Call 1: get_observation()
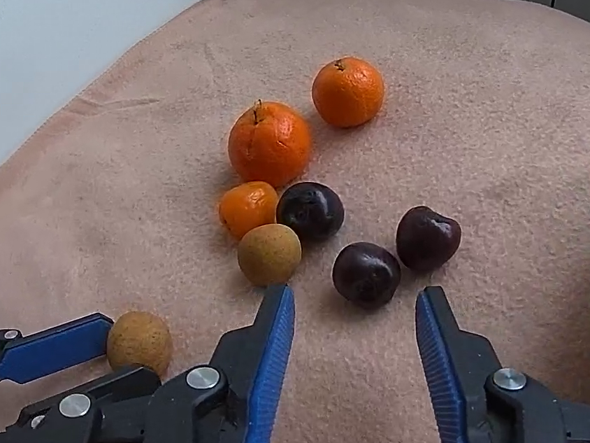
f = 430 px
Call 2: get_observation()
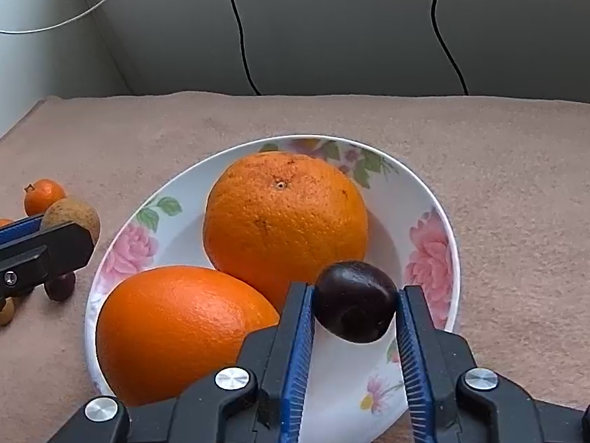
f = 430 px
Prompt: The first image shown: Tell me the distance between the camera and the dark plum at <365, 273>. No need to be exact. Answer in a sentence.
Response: I'd estimate 0.15m.

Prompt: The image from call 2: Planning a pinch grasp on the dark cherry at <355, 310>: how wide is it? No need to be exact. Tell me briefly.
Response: roughly 0.02m

